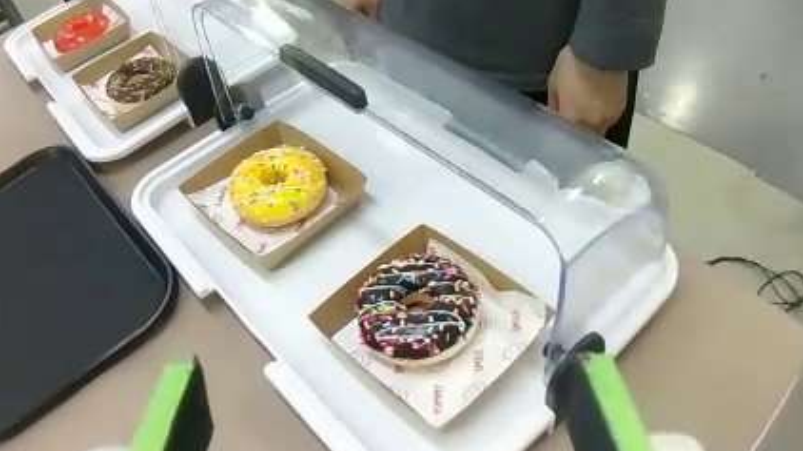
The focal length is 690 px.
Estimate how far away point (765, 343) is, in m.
0.460
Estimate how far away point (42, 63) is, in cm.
93.6
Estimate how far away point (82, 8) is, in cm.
102.2
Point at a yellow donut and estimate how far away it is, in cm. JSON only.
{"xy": [278, 185], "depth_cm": 62.0}
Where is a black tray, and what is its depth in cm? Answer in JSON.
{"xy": [33, 284], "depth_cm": 63.3}
